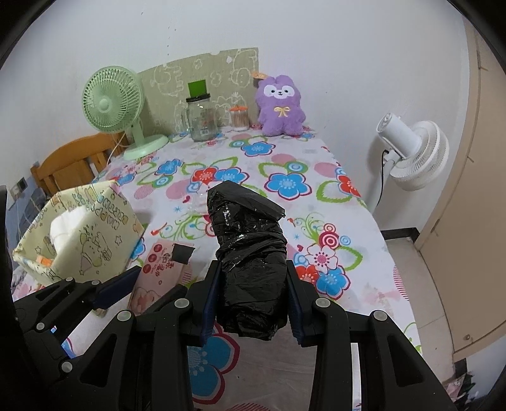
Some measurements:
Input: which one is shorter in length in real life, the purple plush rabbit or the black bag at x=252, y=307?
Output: The black bag.
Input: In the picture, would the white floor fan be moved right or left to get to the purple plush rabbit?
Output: Left.
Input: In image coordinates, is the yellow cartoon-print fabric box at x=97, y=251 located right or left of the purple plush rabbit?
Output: Left.
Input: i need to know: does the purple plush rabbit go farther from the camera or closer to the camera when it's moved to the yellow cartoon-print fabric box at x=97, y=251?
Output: Closer.
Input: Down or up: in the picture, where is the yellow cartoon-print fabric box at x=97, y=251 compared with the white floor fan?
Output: Down.
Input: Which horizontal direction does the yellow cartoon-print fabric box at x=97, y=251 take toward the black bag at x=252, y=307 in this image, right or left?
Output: Right.
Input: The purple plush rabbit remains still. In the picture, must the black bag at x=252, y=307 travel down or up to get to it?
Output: Up.
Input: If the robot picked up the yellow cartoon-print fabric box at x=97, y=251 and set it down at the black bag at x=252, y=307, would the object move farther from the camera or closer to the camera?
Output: Closer.
